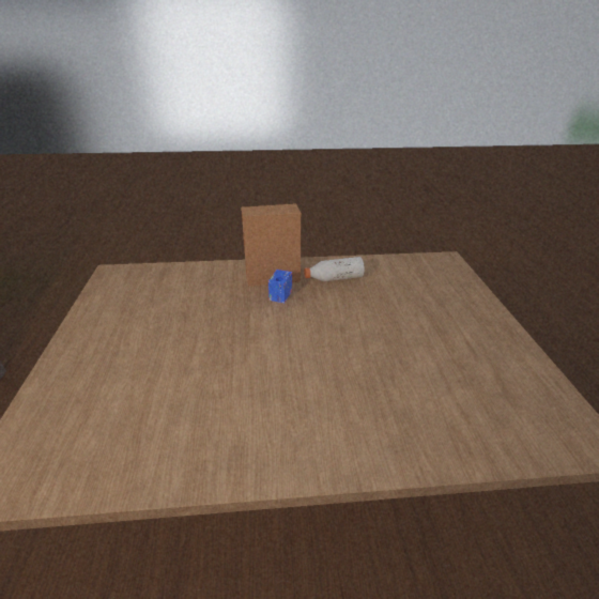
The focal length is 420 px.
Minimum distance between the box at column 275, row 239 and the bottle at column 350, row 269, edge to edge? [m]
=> approx. 0.013 metres
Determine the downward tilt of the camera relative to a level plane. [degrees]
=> approx. 34 deg
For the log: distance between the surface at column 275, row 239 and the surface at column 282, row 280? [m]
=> approx. 0.121 metres
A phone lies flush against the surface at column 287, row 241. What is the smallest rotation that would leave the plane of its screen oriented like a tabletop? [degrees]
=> approx. 90 deg
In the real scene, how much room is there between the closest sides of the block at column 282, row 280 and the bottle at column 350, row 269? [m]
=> approx. 0.054 metres
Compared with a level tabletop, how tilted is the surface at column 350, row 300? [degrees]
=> approx. 0 deg
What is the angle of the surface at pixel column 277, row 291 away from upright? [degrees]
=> approx. 0 deg
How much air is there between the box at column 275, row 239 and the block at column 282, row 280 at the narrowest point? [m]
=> approx. 0.025 metres
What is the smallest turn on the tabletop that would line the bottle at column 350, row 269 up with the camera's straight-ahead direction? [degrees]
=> approx. 76 deg
